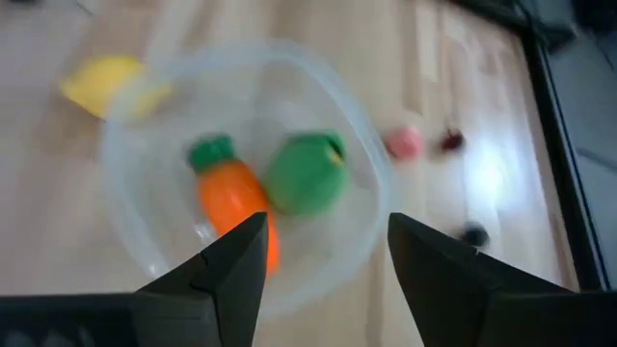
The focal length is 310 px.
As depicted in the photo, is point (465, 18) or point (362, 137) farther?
point (465, 18)

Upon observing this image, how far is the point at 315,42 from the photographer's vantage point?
31.5 cm

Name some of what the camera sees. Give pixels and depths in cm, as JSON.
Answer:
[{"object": "orange carrot", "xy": [236, 206], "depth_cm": 19.2}]

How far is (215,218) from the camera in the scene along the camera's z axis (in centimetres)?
19.7

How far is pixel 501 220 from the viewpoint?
1.028ft

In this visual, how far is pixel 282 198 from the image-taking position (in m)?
0.18

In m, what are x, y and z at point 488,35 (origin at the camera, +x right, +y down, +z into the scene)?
(0.252, -0.190, 0.433)

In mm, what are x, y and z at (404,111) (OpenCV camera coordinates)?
(100, -62, 322)

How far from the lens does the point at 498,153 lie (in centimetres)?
34.9

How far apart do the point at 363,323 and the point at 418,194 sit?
125mm

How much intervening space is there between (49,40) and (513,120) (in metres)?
0.47

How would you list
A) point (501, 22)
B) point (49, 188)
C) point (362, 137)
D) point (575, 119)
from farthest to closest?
point (501, 22), point (575, 119), point (362, 137), point (49, 188)

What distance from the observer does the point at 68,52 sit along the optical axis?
0.23 meters

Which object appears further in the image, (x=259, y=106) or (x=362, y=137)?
(x=362, y=137)

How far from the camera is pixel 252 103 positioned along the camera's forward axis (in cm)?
26.2

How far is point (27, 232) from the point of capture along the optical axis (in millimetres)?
181

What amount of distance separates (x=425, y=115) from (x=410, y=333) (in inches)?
8.30

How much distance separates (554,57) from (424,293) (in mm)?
521
